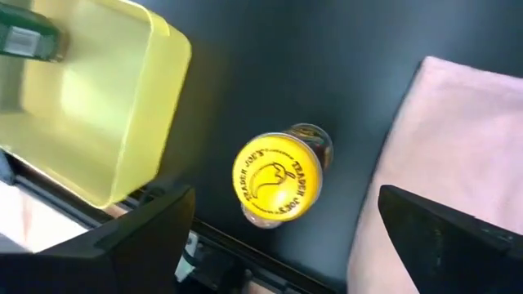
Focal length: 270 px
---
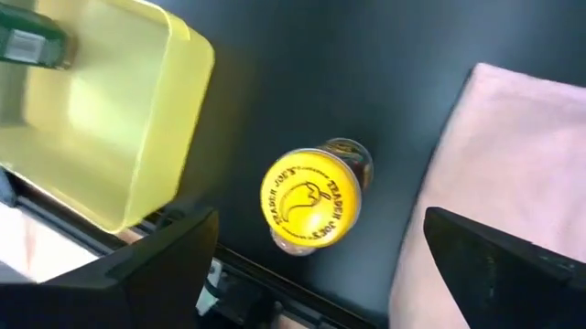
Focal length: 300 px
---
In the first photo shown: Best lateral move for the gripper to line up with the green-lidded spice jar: left.
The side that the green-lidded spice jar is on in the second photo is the left.
